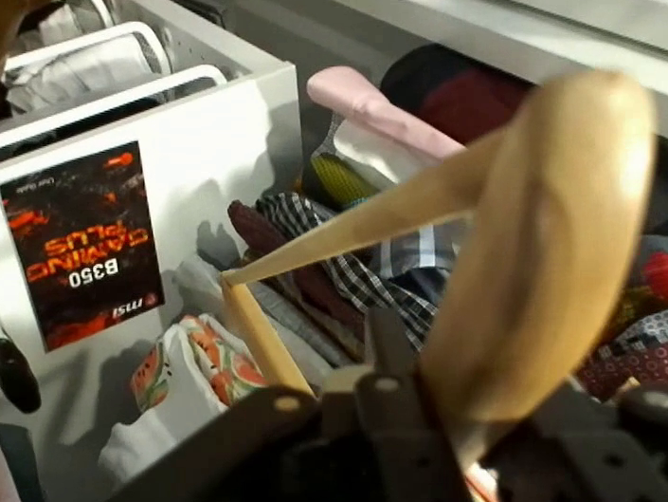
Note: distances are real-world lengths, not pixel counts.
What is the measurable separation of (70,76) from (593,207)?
957 millimetres

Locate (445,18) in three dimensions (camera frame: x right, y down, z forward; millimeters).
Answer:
(110, -230, 708)

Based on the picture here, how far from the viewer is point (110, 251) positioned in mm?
744

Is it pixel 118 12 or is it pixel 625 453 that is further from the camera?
pixel 118 12

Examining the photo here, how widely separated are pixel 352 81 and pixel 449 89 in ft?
0.304

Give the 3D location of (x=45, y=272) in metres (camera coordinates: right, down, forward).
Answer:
(-0.303, 0.023, 0.716)

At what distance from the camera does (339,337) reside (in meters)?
0.639

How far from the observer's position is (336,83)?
67.8cm

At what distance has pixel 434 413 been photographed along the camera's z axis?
0.120m

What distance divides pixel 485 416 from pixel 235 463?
0.044 metres

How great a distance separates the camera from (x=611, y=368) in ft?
1.343

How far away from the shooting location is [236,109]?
74.8cm

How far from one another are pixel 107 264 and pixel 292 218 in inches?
9.11

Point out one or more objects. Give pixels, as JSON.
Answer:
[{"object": "hanger", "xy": [547, 220]}]

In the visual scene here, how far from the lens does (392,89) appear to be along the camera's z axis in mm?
701

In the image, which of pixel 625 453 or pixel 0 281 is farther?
pixel 0 281

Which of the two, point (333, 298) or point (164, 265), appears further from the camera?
point (164, 265)

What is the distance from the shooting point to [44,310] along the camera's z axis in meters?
0.738
